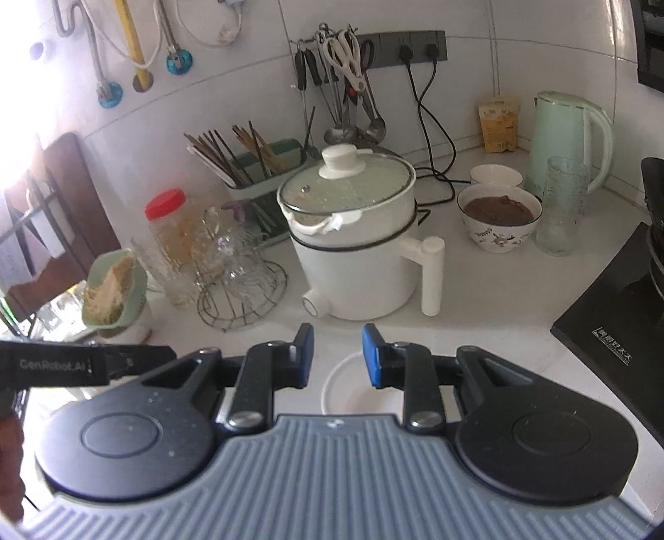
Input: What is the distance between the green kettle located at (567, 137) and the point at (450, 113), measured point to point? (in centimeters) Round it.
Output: ~38 centimeters
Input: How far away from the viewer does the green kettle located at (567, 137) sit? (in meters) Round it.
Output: Approximately 0.43 meters.
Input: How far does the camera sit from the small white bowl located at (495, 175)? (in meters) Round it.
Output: The depth is 0.58 meters.
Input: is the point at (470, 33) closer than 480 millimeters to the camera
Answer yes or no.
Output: No
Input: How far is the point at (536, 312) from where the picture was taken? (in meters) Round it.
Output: The camera is 0.37 meters from the point at (536, 312).
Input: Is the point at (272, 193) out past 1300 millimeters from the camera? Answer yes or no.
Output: No
